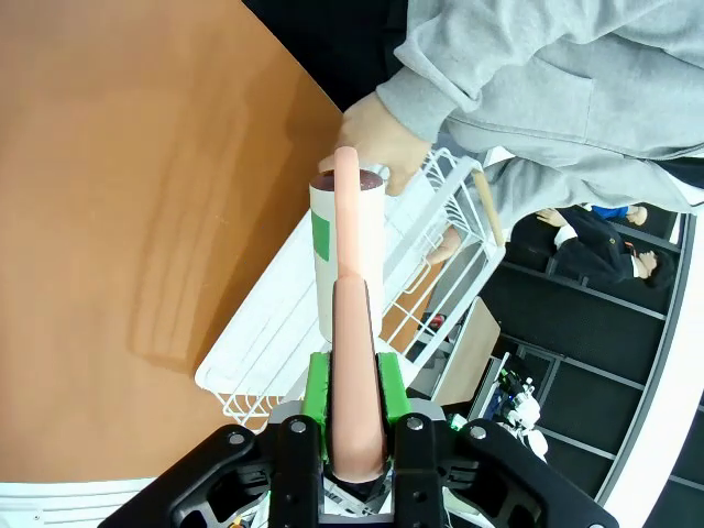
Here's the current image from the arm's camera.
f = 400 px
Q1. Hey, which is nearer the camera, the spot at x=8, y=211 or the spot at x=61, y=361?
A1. The spot at x=8, y=211

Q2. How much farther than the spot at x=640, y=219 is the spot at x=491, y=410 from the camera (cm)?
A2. 122.3 centimeters

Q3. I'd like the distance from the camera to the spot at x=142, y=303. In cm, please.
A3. 39.2 centimeters

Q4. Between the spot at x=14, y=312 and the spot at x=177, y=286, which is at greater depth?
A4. The spot at x=177, y=286

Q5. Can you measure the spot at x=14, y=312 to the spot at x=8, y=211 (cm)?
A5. 9.3 centimeters

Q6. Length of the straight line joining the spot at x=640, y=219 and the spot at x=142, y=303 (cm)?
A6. 381.4 centimeters

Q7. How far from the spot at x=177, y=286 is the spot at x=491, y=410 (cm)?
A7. 439.5 centimeters

